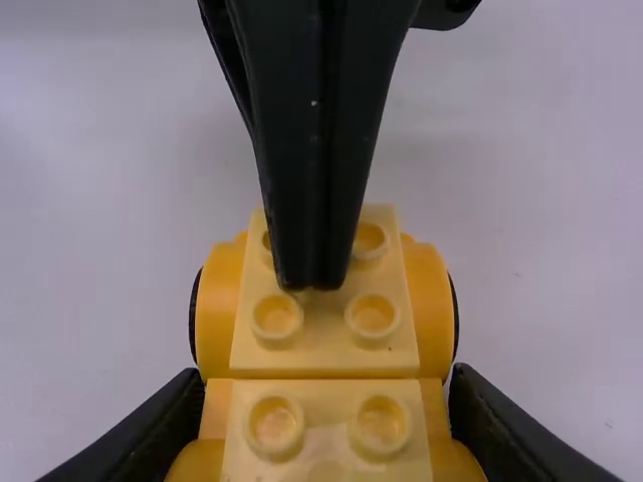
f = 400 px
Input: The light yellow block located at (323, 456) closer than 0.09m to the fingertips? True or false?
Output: True
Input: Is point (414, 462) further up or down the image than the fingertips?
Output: Down
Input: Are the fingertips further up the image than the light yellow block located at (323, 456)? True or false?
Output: True
